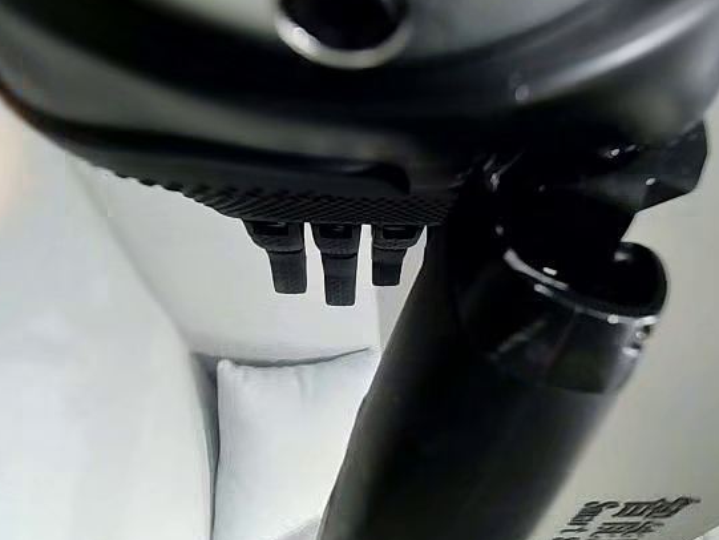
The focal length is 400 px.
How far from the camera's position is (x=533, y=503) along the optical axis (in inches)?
3.01

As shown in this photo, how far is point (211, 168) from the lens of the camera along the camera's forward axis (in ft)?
0.225

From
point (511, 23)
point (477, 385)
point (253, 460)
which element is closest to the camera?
point (511, 23)

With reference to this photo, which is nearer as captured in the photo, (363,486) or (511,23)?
(511,23)

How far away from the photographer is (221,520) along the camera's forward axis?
742mm

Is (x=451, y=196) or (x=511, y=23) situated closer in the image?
(x=511, y=23)

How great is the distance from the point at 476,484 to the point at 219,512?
839 millimetres

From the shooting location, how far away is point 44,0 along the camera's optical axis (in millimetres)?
43

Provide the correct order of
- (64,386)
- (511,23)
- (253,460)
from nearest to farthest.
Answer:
1. (511,23)
2. (64,386)
3. (253,460)

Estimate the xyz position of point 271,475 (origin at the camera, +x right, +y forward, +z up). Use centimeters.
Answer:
(-16.3, 74.0, -38.4)

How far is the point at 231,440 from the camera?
75.2 cm

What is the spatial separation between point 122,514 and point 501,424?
2.005 feet

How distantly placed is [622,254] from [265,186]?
0.213 ft

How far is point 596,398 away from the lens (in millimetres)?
66

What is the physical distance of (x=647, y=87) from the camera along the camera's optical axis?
52 millimetres

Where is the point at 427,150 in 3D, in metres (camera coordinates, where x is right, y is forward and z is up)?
(0.011, 0.063, 0.018)

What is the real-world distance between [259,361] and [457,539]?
0.738m

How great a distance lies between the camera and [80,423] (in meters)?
0.464

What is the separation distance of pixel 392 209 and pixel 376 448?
52mm

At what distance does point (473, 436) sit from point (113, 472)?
580mm

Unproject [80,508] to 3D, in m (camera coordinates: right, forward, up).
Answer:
(-0.307, 0.443, -0.263)

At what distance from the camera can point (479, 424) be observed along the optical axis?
70 mm

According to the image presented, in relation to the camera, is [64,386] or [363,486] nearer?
[363,486]
